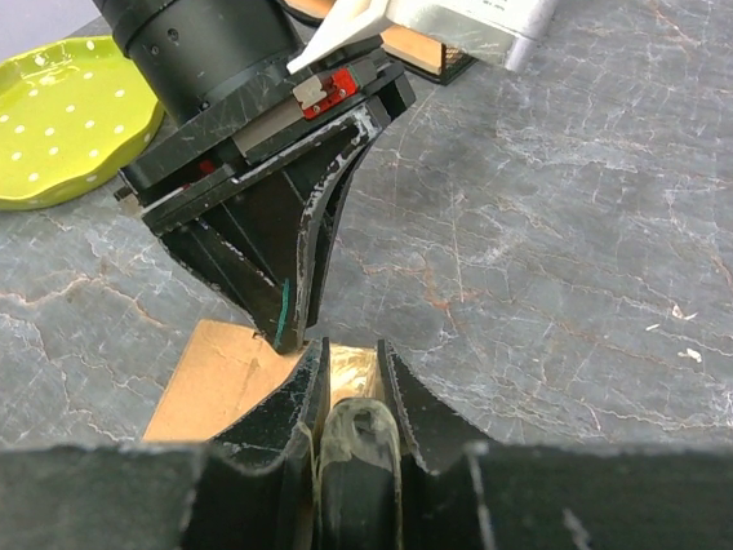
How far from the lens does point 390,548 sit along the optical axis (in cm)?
8.2

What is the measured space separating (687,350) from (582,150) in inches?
5.96

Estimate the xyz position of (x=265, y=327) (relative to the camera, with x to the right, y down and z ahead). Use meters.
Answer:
(-0.045, 0.023, 0.225)

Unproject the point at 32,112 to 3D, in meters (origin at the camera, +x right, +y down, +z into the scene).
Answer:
(-0.285, -0.138, 0.426)

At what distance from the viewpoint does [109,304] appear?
32.2cm

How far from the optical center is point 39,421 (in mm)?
283

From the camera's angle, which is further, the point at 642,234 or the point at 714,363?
the point at 642,234

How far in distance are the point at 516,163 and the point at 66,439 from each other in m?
0.326

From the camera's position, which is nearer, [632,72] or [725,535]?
[725,535]

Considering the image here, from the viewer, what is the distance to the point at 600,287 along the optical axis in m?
0.290

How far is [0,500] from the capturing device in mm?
32

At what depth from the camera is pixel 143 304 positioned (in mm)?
319

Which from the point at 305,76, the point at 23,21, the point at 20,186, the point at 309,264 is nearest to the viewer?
the point at 305,76

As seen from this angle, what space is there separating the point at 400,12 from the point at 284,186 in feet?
0.232

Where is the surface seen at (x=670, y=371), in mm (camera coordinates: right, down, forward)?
(158, 50, 260)

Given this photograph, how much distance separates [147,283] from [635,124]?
1.153ft

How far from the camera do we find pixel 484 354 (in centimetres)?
27.6

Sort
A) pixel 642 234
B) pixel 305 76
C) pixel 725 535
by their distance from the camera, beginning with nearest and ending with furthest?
pixel 725 535 → pixel 305 76 → pixel 642 234

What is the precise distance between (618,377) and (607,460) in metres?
0.258

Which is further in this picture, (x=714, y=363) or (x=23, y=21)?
(x=23, y=21)

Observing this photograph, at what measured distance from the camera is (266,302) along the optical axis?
8.55 inches

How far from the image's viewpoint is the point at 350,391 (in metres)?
0.208

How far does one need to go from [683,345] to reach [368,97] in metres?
0.219
